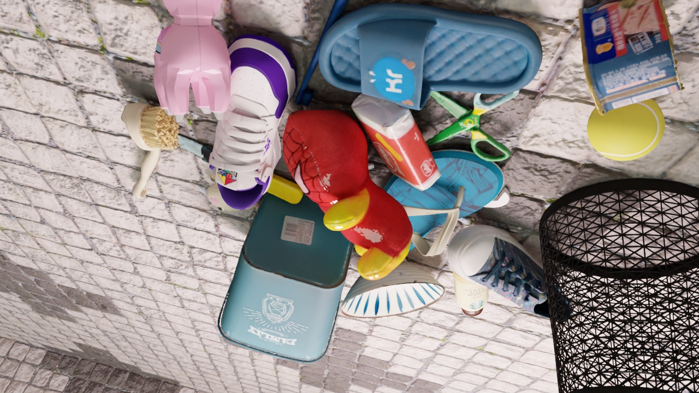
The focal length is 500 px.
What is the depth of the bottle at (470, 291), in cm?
82.5
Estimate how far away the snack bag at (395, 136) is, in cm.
57.0
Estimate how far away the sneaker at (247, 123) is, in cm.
59.3
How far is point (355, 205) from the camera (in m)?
0.549
